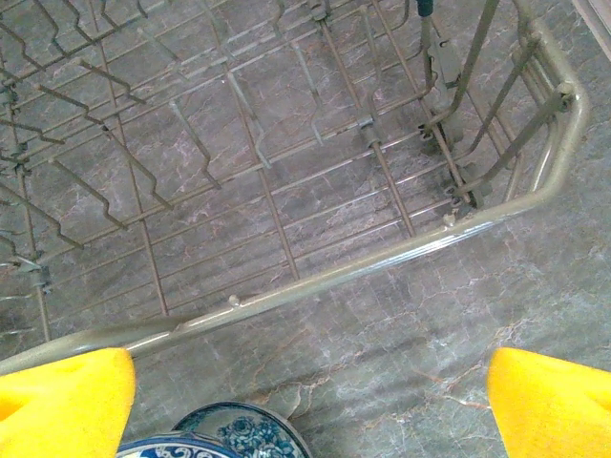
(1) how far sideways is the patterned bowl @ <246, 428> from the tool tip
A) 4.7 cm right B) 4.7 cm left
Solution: B
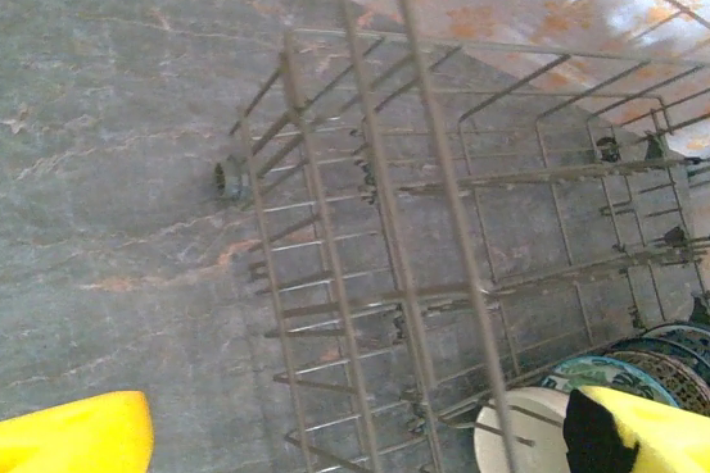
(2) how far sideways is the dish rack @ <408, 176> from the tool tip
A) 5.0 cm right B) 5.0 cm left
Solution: A
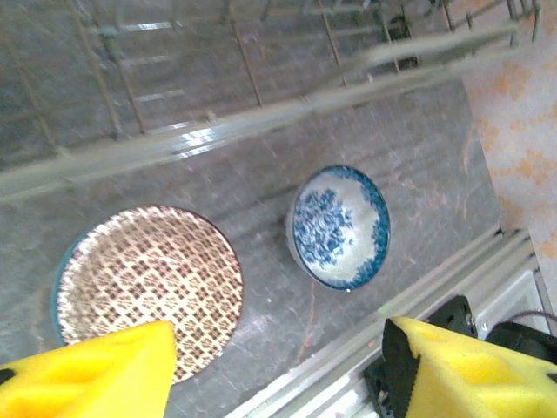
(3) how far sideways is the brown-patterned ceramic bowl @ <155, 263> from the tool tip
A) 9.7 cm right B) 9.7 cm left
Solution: B
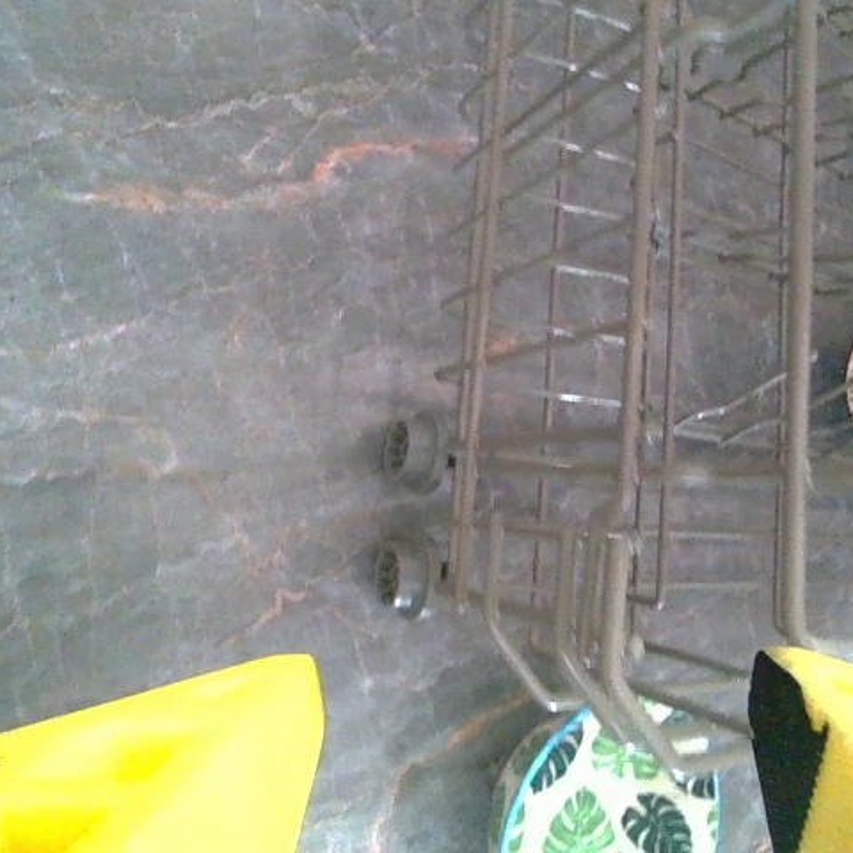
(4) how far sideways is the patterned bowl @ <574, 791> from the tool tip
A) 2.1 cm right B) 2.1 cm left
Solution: A
